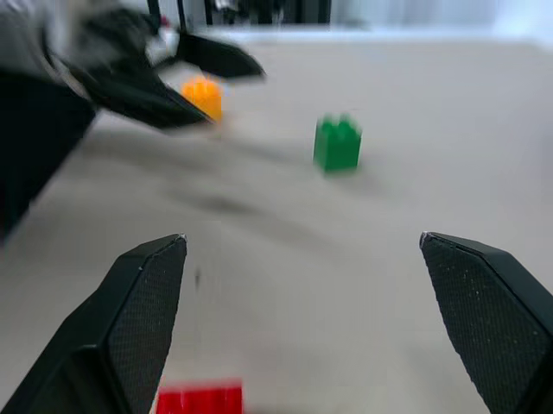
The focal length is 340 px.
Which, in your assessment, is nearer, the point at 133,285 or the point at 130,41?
the point at 133,285

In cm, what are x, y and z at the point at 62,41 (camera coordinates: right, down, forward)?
(-12.7, -10.0, 20.4)

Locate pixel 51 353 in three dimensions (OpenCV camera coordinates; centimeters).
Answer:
(-3.7, 2.5, 5.7)

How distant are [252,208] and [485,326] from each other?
201mm

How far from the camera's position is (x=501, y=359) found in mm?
68

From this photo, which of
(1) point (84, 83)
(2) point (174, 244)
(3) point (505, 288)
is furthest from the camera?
(1) point (84, 83)

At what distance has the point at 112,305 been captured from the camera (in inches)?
2.47

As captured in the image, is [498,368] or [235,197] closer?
[498,368]

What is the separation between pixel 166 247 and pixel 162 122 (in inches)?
5.34

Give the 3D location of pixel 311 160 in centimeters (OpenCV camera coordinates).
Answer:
(3.7, -4.3, 32.0)

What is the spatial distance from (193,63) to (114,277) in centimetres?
23.1

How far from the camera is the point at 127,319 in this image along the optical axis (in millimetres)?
63

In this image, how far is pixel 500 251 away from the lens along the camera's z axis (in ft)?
0.256

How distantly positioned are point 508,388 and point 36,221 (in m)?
0.295

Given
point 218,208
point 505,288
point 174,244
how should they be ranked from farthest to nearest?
point 218,208 → point 174,244 → point 505,288

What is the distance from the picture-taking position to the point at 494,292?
7.0cm

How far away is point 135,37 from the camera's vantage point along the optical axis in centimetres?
21.9

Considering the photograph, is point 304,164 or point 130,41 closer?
point 130,41

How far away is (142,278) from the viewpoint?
0.231 ft

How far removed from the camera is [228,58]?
249 millimetres

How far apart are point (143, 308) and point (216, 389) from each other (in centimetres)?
7.5

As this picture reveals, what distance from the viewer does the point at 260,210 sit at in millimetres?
260

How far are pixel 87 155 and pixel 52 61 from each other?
0.118 m
